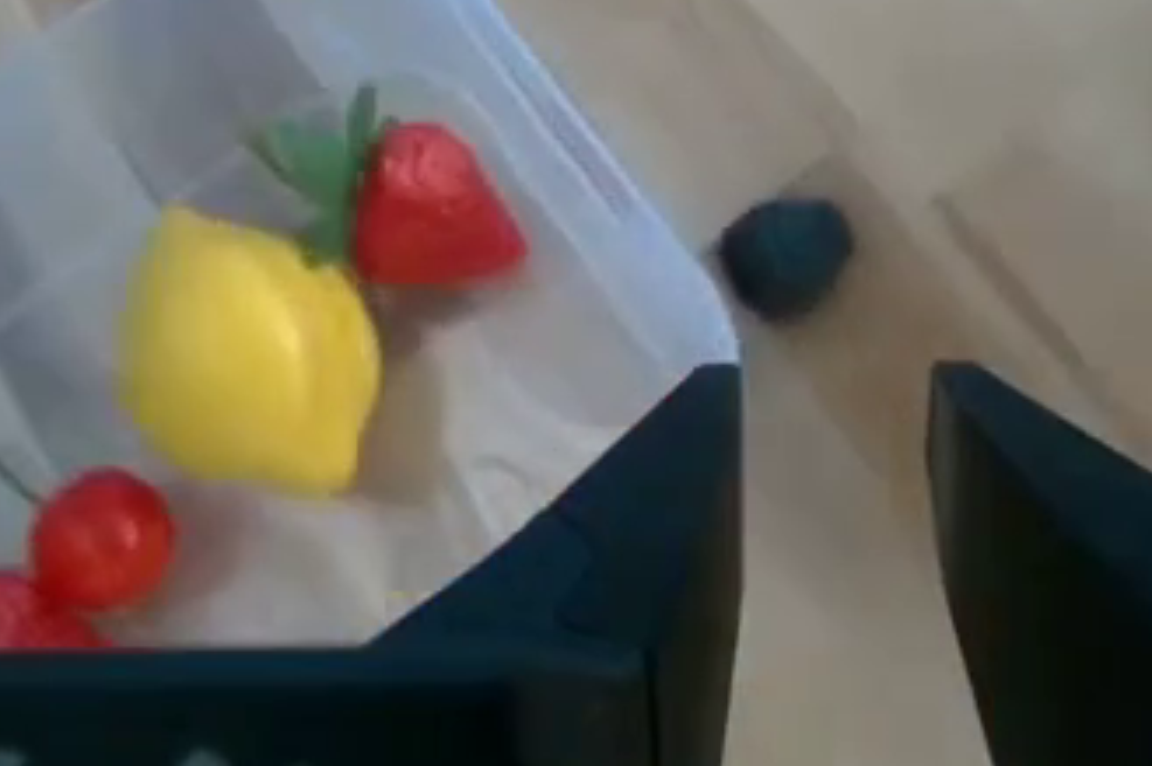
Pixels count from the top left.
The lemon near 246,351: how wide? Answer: I'd estimate 4.6 cm.
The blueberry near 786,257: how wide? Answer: I'd estimate 2.8 cm.
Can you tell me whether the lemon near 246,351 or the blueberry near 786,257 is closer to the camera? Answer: The lemon, by the look of it.
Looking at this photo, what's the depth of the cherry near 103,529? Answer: Close to 21.1 cm.
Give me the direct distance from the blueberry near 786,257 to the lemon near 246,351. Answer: Roughly 10.0 cm.
